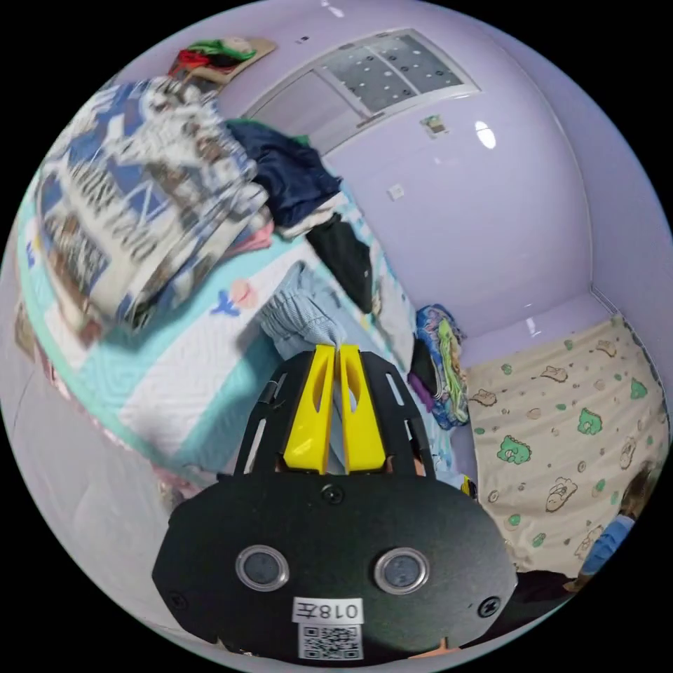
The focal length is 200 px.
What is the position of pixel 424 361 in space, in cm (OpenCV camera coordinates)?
(46.9, 10.4, 101.1)

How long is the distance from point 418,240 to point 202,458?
172.2 cm

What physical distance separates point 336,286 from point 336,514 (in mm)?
597

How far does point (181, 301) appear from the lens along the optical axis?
0.149 metres

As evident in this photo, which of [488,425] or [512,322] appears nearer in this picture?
[488,425]

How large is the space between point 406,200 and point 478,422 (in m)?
1.748

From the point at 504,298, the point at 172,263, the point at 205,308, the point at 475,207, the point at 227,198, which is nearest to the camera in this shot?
the point at 172,263

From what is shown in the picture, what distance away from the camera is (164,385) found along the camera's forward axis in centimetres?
16.0

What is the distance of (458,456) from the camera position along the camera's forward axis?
1.208 meters

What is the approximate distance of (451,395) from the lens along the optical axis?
3.724 ft

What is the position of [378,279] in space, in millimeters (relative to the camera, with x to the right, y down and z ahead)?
(208, -328, 989)

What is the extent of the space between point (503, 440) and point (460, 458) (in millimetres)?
363

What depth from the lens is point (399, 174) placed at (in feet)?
3.529

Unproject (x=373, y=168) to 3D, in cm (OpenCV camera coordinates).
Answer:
(25.2, -125.3, 108.2)

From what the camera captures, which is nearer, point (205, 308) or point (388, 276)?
point (205, 308)

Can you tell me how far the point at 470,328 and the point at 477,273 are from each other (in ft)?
1.979

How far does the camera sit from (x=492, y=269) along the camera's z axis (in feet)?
4.434

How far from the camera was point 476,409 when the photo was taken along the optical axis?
50.78 inches

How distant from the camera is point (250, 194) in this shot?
224mm

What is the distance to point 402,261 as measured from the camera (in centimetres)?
151.2

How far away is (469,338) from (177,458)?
7.600 feet

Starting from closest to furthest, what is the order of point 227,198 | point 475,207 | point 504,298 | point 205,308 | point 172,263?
point 172,263 < point 227,198 < point 205,308 < point 475,207 < point 504,298
